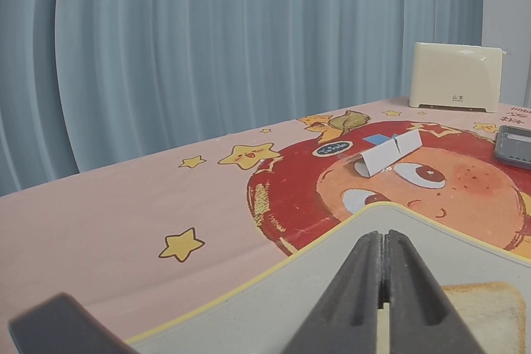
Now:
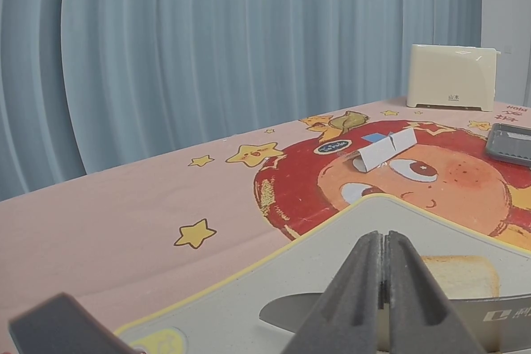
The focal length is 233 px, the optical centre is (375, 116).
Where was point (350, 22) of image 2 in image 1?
[350, 20]
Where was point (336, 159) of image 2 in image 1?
[336, 162]
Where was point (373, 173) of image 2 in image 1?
[377, 178]
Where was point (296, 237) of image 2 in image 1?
[293, 252]
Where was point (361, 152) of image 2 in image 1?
[363, 154]
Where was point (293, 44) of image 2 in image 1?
[292, 41]
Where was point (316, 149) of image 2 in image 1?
[315, 151]
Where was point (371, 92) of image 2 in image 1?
[371, 92]
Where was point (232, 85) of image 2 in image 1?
[228, 82]
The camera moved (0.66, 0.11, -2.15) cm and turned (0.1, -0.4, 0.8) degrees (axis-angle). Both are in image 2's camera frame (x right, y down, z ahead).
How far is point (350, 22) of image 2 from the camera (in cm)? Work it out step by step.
In image 1: (350, 20)
Lens distortion: too large to triangulate
Depth by eye ≈ 113.2 cm
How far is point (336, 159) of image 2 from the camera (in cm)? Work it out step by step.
In image 1: (336, 162)
Lens distortion: small
Corrected for the turn = (336, 162) rotated by (-0.1, 0.4, -0.8) degrees = (338, 163)
Parallax in y = 163 − 159 = 4 px, too small to triangulate
Depth by eye ≈ 30.7 cm
